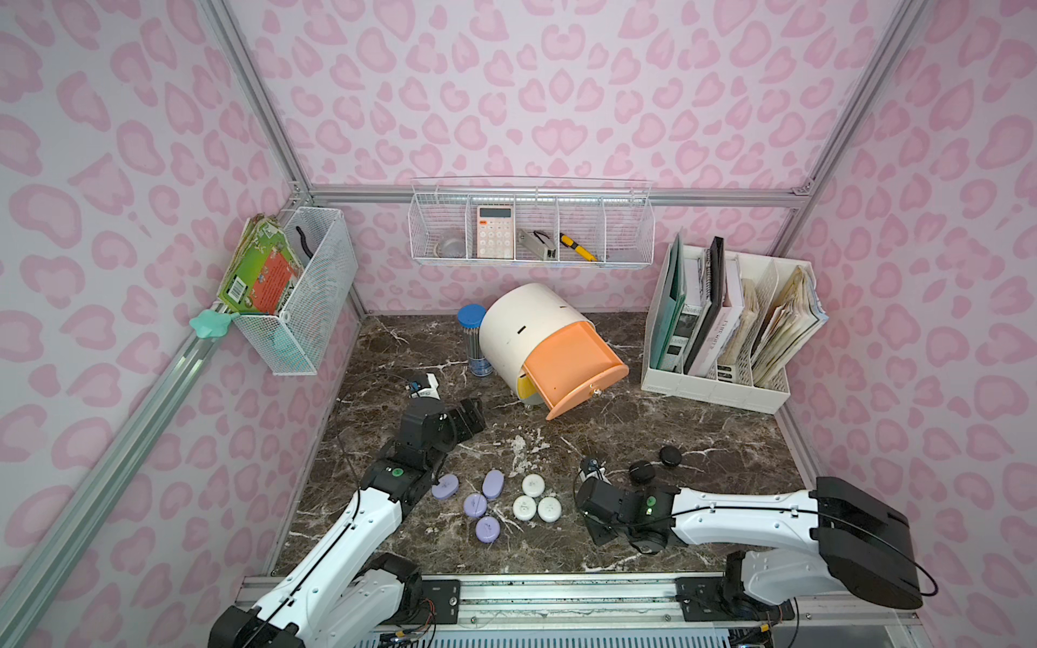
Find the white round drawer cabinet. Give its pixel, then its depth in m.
(516, 319), 0.931 m
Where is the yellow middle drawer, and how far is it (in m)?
(525, 387), 0.886 m
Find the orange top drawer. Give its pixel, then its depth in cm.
(568, 365), 88.0 cm
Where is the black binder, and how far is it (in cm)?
(717, 249), 93.0 cm
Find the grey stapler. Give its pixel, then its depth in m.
(543, 251), 0.912 m
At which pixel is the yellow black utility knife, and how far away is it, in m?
(568, 242), 1.004 m
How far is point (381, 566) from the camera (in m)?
0.65
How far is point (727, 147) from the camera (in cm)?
90.8
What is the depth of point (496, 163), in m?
0.94
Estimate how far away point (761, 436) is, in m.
0.96
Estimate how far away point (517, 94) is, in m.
0.83
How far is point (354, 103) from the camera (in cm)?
83.4
